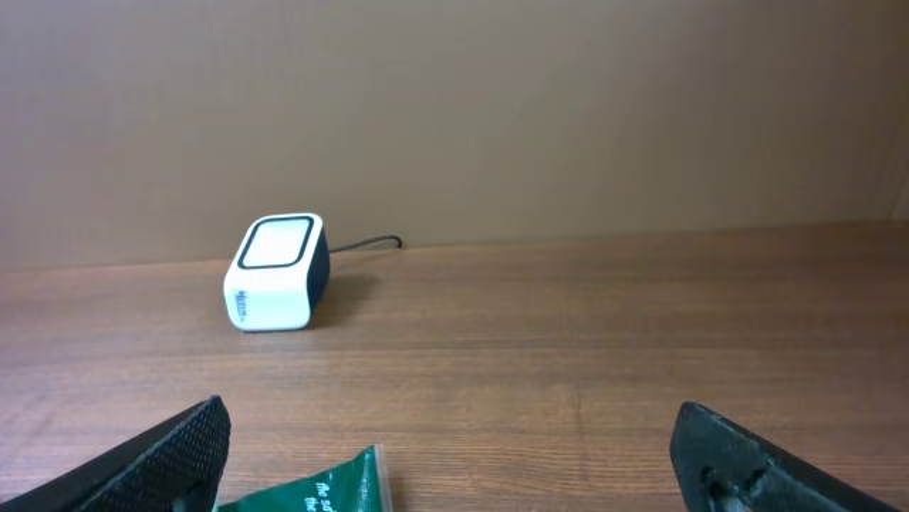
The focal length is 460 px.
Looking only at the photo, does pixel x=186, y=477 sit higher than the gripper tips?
No.

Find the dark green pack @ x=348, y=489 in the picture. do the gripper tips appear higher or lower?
The gripper tips are higher in the picture.

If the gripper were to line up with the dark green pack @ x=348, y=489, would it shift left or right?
Left, as far as I can tell.

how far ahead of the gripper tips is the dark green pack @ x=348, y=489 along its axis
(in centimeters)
Roughly 11.8 centimeters.

